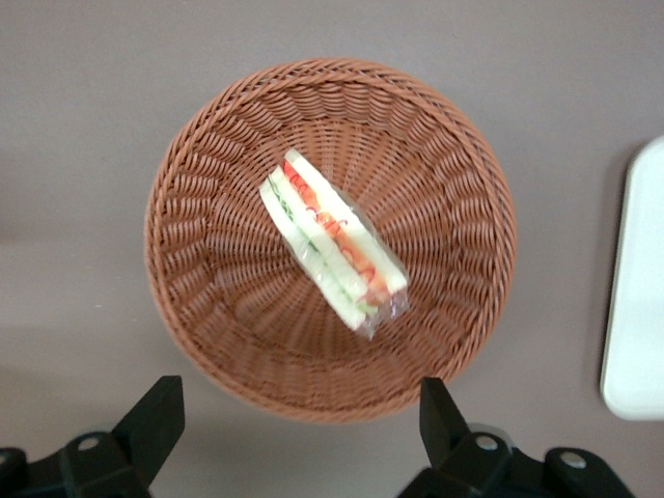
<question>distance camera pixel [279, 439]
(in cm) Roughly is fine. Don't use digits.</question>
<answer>forty-one centimetres</answer>
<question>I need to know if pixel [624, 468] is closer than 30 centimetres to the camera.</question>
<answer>nope</answer>
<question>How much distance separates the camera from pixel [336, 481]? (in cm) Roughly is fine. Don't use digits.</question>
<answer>forty-two centimetres</answer>
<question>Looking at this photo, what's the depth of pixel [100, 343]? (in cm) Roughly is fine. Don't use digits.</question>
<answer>thirty-nine centimetres</answer>
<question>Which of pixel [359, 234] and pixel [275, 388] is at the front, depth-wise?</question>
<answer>pixel [359, 234]</answer>
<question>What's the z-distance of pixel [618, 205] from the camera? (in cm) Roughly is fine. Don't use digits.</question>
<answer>thirty-six centimetres</answer>
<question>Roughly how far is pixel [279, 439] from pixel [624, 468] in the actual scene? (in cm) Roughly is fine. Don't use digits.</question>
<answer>thirty-six centimetres</answer>
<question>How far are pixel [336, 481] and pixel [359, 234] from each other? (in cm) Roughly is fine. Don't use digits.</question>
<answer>thirty centimetres</answer>
